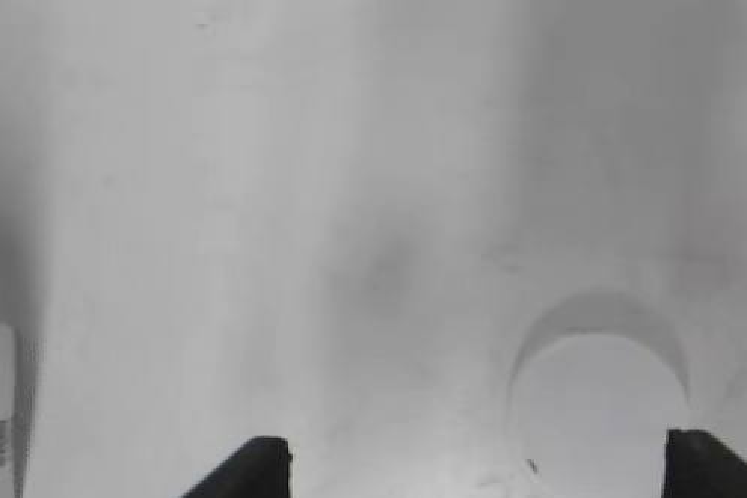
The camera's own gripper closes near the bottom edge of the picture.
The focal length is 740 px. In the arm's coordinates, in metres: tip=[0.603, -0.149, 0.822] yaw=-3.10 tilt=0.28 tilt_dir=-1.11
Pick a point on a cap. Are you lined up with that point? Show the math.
Cap: at (596, 397)
Spot straight below the gripper: (493, 428)
Error right in the image: about 0.021 m
Error up in the image: about 0.007 m
Image right, in the arm's axes = (cos(yaw), sin(yaw)) = (cos(-3.10), sin(-3.10)) = (-0.999, -0.042)
Image up, in the arm's axes = (-sin(yaw), cos(yaw)) = (0.042, -0.999)
Move = error right * image right + error up * image up = 0.021 * (-0.999, -0.042) + 0.007 * (0.042, -0.999) = (-0.021, -0.008) m
Goal = tip + move = (0.603, -0.149) + (-0.021, -0.008) = (0.582, -0.157) m
Length of the move = sqrt((-0.021)^2 + (-0.008)^2) = 0.022 m
Lined up (within 0.02 m)? 0.022 >= 0.02, so no
